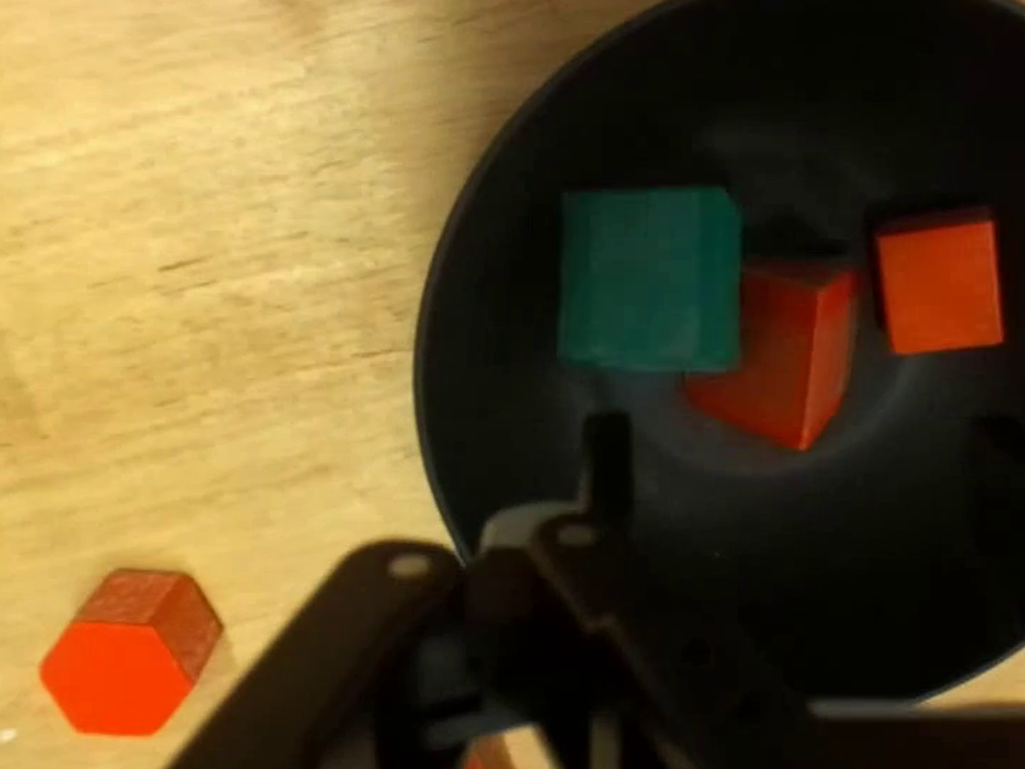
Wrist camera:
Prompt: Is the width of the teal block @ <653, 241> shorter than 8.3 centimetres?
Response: yes

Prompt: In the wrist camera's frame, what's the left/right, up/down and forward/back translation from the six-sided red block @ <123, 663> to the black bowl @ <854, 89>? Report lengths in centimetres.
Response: 18 centimetres right, 14 centimetres up, 2 centimetres back

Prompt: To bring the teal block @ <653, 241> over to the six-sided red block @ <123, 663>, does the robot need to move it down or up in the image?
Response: down

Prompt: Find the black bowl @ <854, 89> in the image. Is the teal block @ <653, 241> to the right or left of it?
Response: left

